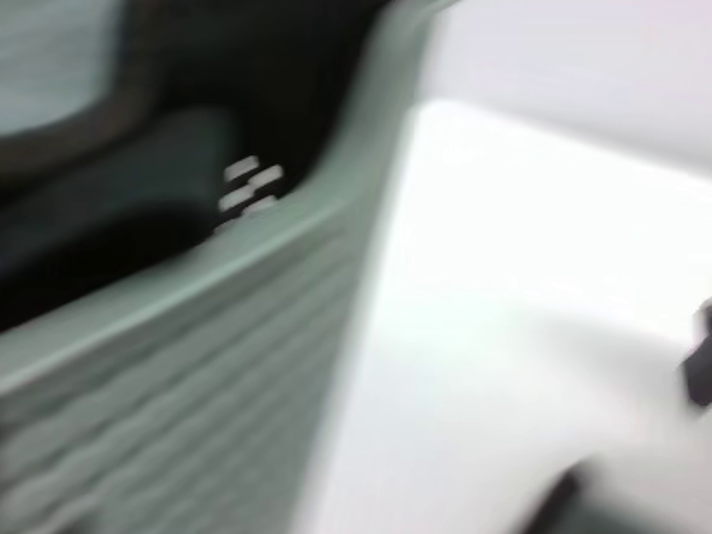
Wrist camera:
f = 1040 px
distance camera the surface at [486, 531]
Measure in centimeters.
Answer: 48.4 cm.
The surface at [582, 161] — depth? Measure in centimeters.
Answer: 90.7 cm.
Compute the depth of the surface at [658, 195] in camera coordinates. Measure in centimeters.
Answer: 85.8 cm.
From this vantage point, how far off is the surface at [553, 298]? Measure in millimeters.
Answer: 681 mm.
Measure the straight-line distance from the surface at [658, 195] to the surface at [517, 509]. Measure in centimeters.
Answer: 42.9 cm.
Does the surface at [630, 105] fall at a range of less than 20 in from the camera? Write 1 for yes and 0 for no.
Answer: 0
